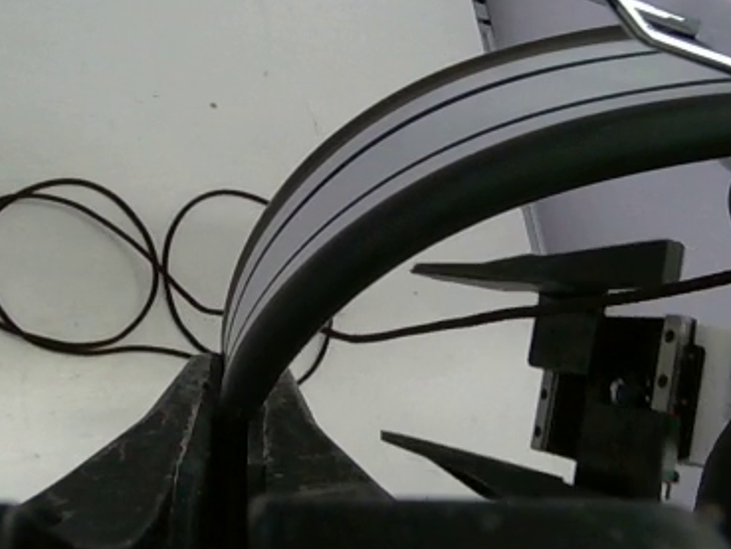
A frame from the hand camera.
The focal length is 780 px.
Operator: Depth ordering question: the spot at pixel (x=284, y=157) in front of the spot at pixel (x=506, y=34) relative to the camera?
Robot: Yes.
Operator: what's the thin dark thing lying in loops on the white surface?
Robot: it looks like a cable or cord.
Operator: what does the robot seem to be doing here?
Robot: it seems to be gripping or handling a curved band, maybe together with a second gripper.
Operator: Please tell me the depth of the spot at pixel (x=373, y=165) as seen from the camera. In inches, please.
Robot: Maybe 4.2 inches.
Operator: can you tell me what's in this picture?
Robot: a wrist camera view of dark gripper fingers at a curved black and grey band, with a dark cable looped on a white surface and another open gripper on the right.
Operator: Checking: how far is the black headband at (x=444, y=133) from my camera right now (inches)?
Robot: Maybe 4.0 inches.
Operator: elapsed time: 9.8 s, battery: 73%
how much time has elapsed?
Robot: 9.8 seconds
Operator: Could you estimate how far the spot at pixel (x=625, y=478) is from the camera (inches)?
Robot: It's 14.0 inches away.
